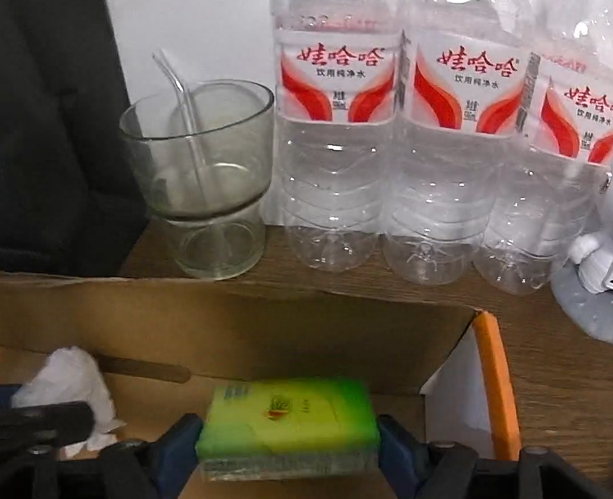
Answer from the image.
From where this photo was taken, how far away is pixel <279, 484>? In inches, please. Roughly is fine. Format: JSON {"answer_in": 7}
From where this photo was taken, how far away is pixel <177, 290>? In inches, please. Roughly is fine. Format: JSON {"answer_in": 7}
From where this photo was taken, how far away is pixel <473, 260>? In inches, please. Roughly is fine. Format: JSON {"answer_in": 11}
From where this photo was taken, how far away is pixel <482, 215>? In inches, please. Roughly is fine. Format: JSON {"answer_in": 9}
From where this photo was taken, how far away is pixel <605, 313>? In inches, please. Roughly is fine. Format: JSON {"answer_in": 9}
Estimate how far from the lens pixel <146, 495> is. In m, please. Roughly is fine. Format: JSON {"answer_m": 0.06}
